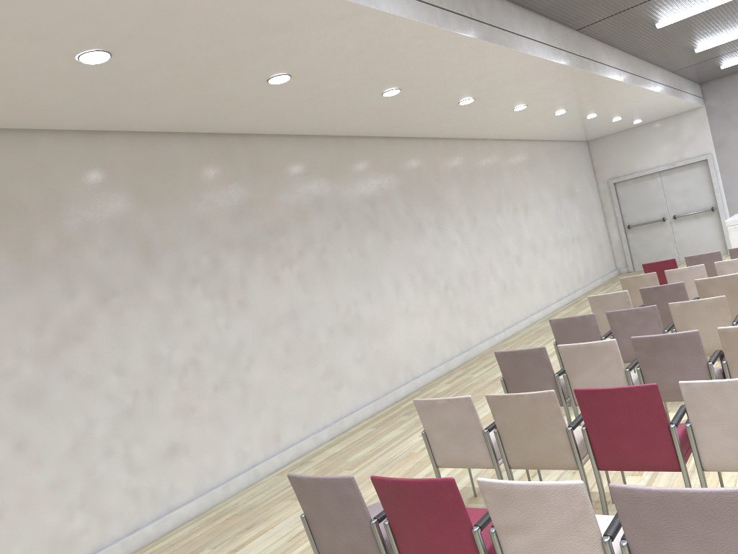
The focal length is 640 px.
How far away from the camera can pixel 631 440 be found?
11.4ft

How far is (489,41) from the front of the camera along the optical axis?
5745mm

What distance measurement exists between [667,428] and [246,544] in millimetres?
3110

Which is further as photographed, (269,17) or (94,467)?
(94,467)

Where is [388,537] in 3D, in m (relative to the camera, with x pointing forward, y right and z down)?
(3.17, 0.09, 1.29)

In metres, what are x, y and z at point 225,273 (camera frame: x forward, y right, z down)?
(6.48, -1.45, -0.05)

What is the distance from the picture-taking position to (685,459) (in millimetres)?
3485

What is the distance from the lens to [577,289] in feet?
46.2

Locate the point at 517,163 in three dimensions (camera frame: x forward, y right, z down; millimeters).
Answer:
(12699, 2957, -2267)

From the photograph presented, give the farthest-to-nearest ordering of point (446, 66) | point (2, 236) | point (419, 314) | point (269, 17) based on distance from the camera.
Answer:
point (419, 314) > point (446, 66) > point (2, 236) > point (269, 17)

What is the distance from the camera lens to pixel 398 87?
654 centimetres

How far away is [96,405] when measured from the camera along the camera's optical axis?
5.20 meters

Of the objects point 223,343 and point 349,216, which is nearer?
point 223,343

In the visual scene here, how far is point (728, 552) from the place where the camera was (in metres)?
2.09

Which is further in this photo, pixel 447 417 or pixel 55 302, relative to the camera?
pixel 55 302

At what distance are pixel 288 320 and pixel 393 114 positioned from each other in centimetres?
281

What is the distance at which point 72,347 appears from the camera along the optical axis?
16.8 ft

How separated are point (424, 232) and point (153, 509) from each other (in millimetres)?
5580

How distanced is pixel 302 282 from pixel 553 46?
3.85m

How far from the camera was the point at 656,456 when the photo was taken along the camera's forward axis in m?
3.43

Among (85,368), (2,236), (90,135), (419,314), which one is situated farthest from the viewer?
(419,314)

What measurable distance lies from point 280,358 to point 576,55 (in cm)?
500

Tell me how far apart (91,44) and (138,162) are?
7.02 feet
